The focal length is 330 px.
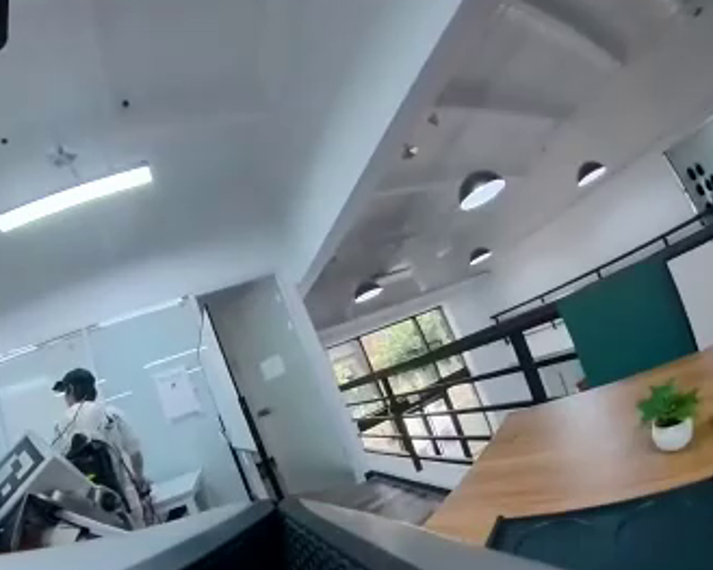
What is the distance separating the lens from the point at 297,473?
289.4 cm

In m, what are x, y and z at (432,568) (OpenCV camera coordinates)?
(0.020, 0.060, 0.056)

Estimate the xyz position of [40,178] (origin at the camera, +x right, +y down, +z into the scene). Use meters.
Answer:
(-2.668, -1.076, 2.026)

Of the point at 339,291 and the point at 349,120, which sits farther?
the point at 339,291

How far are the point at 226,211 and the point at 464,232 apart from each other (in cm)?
425.5

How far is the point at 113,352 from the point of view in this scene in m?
2.35

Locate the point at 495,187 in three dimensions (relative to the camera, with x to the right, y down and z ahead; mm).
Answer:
(1351, -954, 3178)

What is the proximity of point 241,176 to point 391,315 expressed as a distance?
3.66 m

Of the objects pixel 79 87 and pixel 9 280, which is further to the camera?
pixel 9 280

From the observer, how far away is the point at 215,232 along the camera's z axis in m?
3.23

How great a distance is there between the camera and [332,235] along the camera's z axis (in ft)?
8.68

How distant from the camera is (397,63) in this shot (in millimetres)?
1546

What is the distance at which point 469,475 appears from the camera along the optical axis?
0.60 metres

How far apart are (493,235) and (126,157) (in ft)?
19.37

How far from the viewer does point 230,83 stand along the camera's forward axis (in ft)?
7.96

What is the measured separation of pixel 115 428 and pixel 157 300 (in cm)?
175.7

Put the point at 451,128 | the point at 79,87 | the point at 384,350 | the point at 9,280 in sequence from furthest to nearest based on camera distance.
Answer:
the point at 384,350 → the point at 451,128 → the point at 9,280 → the point at 79,87

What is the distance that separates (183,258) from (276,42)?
211.5 cm

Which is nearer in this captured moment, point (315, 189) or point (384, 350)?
point (315, 189)

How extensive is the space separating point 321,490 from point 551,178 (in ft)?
18.61

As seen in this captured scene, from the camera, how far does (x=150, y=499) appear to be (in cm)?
132.9

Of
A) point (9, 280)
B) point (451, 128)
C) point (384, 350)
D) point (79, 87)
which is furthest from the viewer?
point (384, 350)

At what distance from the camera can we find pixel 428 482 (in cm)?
208.2
